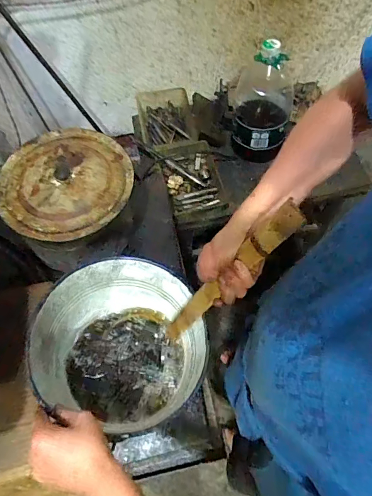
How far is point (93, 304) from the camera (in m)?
0.513
